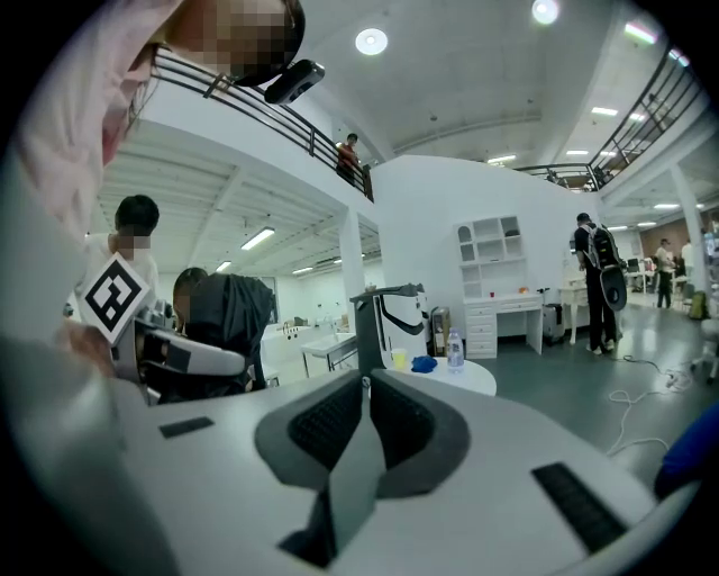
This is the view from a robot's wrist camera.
**Is it the case that the bottle at 454,351 is closer to the camera than the black-and-white machine at 393,320? Reply YES or NO.**
YES

**Range to the round white table at 478,383? [cm] Use a full sentence.**
Along the camera's viewing axis, the round white table at 478,383 is 49 cm out.

**i need the depth for the surface at 379,267
[cm] Use a full sentence.**
The camera depth at the surface at 379,267 is 573 cm.

**quick check: the surface at 318,279 or the surface at 470,358 closer to cam? Use a full sentence.**
The nearer to the camera, of the surface at 318,279 and the surface at 470,358, is the surface at 470,358.

